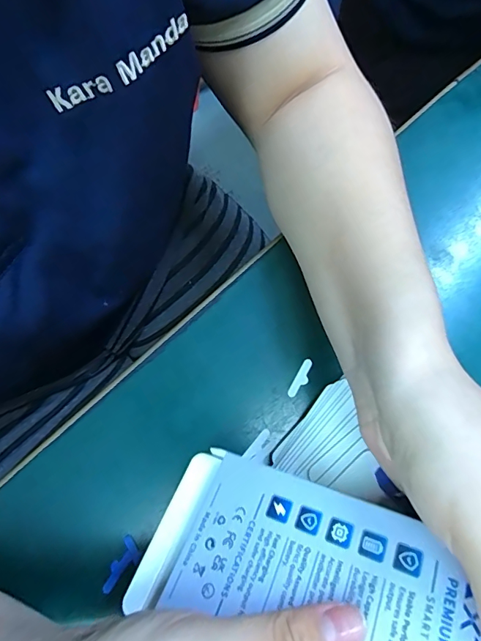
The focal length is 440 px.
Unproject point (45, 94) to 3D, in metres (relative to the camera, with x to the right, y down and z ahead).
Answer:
(-0.082, -0.095, 0.188)

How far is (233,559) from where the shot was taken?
0.183m

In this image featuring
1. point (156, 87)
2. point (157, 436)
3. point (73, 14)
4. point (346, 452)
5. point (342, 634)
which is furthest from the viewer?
point (157, 436)

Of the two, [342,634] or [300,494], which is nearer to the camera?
[342,634]

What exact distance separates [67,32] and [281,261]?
0.562 feet

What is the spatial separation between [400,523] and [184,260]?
0.318 metres

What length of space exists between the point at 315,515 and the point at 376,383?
2.45 inches

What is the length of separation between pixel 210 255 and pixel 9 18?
0.951ft

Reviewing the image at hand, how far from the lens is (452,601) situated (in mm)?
155

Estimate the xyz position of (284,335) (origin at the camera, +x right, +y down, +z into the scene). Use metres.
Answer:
(0.029, 0.010, 0.286)

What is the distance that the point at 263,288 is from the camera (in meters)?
0.294

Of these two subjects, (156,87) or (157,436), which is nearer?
(156,87)

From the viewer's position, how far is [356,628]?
147 mm

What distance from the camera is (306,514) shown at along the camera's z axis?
0.611 feet

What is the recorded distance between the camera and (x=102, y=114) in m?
0.199

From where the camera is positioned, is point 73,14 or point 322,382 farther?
point 322,382

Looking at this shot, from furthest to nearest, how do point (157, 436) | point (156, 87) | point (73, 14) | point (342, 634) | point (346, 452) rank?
point (157, 436), point (346, 452), point (156, 87), point (73, 14), point (342, 634)

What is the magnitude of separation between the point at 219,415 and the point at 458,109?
0.946 feet

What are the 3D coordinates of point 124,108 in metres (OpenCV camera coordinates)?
(-0.052, -0.095, 0.198)

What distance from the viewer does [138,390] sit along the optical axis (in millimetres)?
274

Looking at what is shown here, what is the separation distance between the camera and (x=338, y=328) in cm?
21.9

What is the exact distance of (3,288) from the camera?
22.3cm

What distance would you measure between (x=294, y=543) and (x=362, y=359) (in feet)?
0.274
